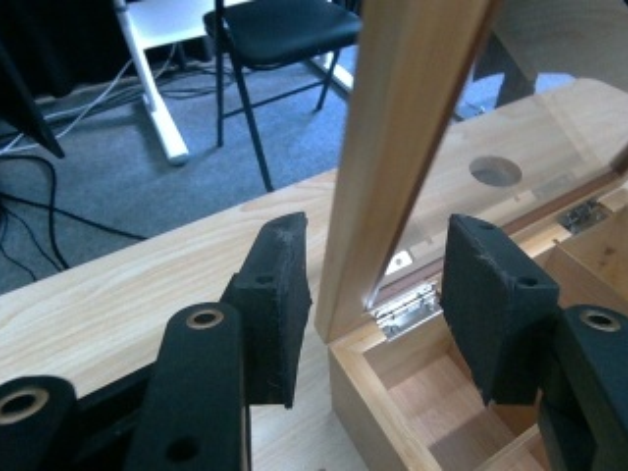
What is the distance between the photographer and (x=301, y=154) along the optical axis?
4.793ft

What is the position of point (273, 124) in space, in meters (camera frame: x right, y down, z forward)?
(-0.147, -0.412, 1.595)

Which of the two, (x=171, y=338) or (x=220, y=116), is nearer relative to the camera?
(x=171, y=338)

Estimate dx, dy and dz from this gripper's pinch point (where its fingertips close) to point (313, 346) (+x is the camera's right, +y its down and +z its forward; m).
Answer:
(-0.016, 0.068, 0.176)

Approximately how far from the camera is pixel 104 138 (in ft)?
5.250

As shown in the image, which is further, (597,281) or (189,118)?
(189,118)

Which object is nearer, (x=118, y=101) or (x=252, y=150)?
(x=252, y=150)

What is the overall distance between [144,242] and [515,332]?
344 mm

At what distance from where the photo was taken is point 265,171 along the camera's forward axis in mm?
1210

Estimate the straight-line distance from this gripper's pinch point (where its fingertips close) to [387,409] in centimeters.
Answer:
9.9

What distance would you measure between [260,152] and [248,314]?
113.5cm

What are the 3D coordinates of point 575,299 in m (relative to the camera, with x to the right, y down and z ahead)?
(0.154, 0.038, 0.241)

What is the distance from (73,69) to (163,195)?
2.763ft

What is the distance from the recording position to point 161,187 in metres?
1.387

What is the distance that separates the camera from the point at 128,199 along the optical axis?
1357 mm

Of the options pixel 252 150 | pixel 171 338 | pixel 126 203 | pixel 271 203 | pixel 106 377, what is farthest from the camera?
pixel 252 150

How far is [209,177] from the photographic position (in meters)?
1.408

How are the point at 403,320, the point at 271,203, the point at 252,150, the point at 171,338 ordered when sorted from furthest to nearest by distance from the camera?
the point at 252,150 → the point at 271,203 → the point at 403,320 → the point at 171,338

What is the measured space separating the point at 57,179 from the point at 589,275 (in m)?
1.592

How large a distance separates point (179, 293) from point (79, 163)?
1398 millimetres

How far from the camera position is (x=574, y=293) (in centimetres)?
24.2

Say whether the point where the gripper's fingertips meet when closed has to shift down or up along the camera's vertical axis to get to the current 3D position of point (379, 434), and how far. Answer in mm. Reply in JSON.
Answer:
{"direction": "down", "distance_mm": 79}

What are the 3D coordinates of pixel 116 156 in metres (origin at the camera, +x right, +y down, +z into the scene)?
(-0.684, -0.277, 1.519)

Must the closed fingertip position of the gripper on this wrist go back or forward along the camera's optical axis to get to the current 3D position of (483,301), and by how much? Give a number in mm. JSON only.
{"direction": "back", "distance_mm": 31}

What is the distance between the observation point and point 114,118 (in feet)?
5.566

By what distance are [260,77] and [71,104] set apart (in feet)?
2.493

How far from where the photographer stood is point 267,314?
0.077 metres
